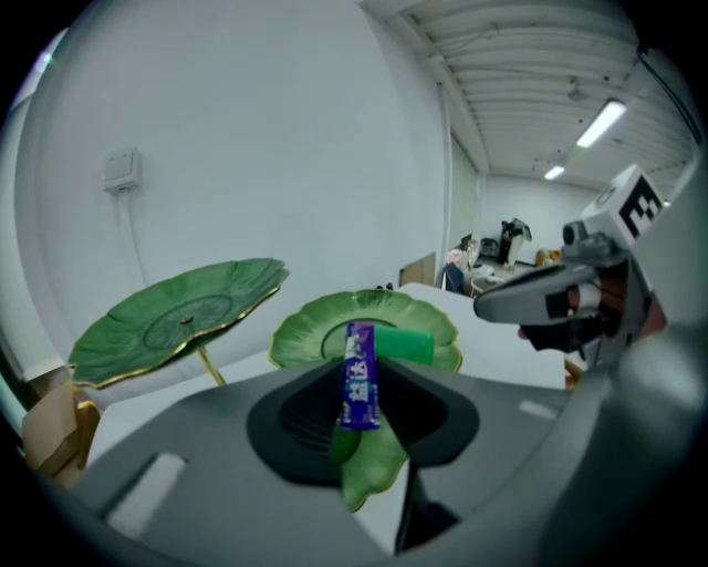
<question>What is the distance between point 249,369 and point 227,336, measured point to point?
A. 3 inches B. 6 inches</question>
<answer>B.</answer>
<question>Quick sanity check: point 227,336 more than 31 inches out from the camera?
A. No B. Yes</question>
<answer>A.</answer>
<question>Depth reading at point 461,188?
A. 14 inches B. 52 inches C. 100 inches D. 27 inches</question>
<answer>C.</answer>
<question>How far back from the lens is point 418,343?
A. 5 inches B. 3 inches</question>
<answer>A.</answer>
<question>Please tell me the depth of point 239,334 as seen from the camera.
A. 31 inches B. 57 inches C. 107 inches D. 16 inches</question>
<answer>D.</answer>
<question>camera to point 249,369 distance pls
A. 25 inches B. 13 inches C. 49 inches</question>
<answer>B.</answer>
